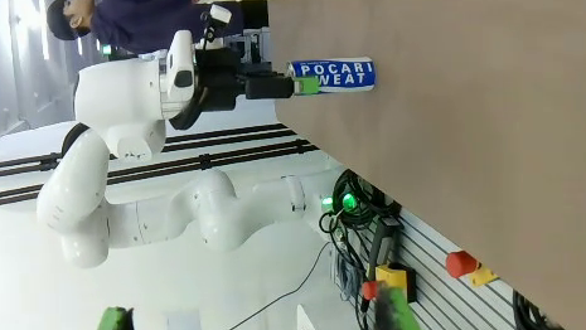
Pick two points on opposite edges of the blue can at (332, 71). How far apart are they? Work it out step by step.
Actual size ~ 5.0 cm
Edge pixels: (332, 59), (332, 92)
Size in pixels = 92 - 59 = 33 px
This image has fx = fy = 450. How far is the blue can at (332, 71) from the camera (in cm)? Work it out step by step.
Distance from the camera = focal length * actual size / size in pixels = 450 * 5.0 / 33 = 68.2 cm
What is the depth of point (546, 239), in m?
0.36
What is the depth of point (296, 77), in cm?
64.3
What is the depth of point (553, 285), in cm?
35.7
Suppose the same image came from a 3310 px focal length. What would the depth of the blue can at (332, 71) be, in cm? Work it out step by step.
Distance from the camera = focal length * actual size / size in pixels = 3310 * 5.0 / 33 = 501.5 cm
